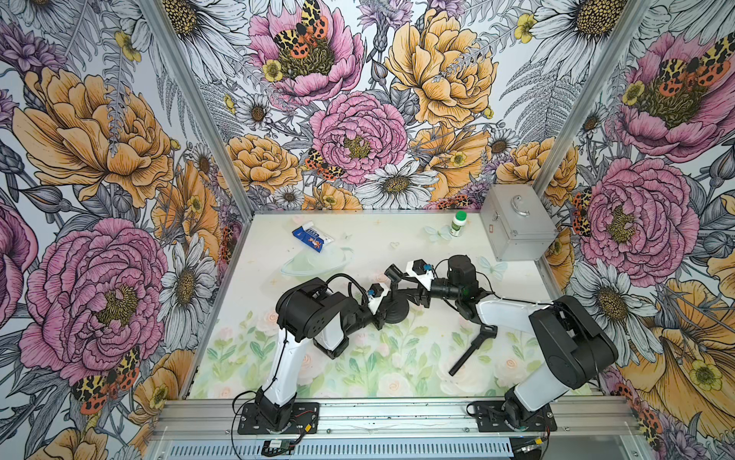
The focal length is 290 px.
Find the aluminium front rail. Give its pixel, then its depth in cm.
(340, 415), 77.4 cm
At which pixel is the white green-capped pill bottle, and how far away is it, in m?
(459, 220), 1.096 m
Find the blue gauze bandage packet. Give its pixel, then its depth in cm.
(317, 240), 109.7 cm
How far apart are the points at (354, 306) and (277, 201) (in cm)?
67.6
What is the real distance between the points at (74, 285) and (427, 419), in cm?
83.4
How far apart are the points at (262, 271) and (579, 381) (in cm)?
94.6
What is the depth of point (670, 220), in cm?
66.3
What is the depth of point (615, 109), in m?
0.809
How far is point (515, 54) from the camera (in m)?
0.819
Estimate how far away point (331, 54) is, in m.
0.817
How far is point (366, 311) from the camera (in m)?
0.856
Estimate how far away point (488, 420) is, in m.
0.747
